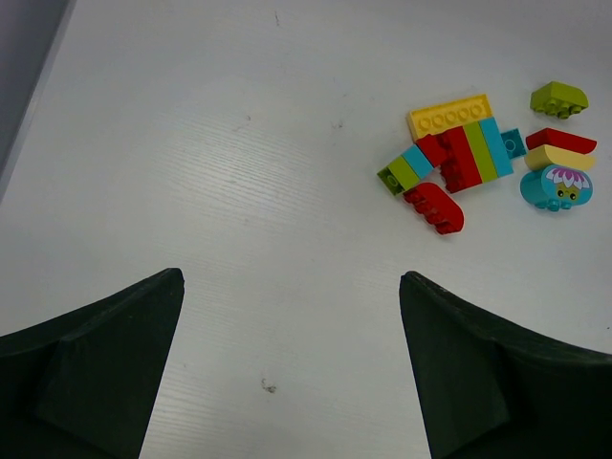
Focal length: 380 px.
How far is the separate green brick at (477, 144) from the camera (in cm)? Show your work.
True span ~ 6.1 cm
Edges: (470, 123), (490, 180)
Apparent span = sqrt((490 - 470)**2 + (180 - 123)**2) = 60 px
Depth = focal length * true span / apparent span = 380 * 6.1 / 60 = 38.6 cm
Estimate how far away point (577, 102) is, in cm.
40.2
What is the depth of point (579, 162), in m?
0.40
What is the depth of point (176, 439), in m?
0.34
